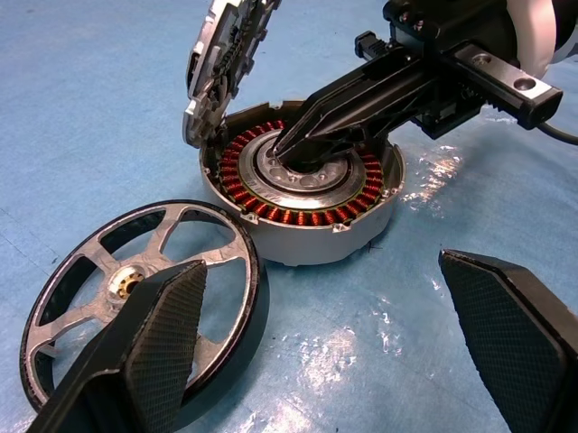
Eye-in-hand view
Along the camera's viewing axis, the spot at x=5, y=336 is 5 inches out.
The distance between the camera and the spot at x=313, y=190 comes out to 6 inches.
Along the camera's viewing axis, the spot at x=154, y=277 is 3 inches out.
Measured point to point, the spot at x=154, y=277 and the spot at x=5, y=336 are 4 inches apart.
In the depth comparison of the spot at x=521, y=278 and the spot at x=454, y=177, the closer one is the spot at x=521, y=278.
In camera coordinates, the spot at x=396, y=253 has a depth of 7 inches.
